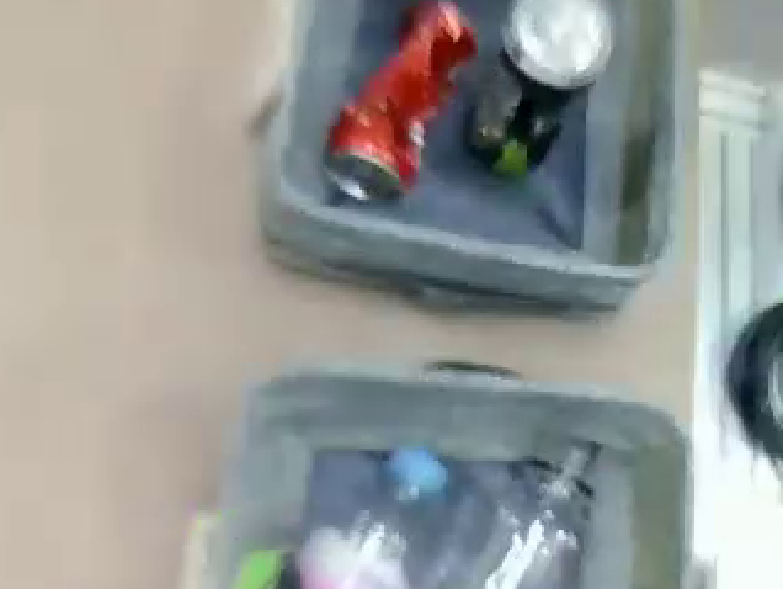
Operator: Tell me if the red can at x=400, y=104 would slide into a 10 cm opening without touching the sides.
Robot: Yes
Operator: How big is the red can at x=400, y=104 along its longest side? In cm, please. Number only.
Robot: 13.1
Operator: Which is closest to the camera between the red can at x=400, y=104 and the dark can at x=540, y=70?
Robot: dark can
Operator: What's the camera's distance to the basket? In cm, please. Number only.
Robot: 47.6
